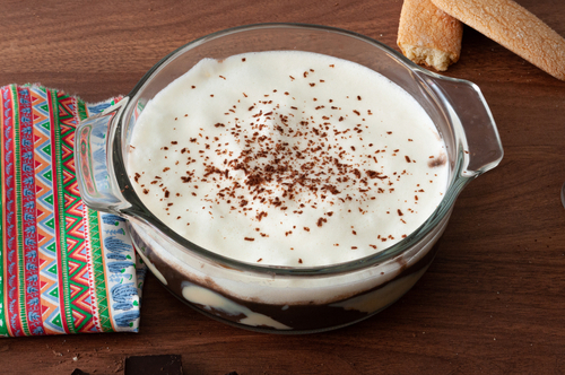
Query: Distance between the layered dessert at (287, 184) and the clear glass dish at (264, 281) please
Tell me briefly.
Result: 8.0 centimetres or so.
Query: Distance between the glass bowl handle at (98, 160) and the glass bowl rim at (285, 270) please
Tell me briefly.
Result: 13.7 centimetres or so.
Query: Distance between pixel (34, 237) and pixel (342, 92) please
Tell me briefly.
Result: 21.4 centimetres or so.
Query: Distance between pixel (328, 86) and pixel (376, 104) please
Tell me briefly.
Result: 3.5 centimetres or so.
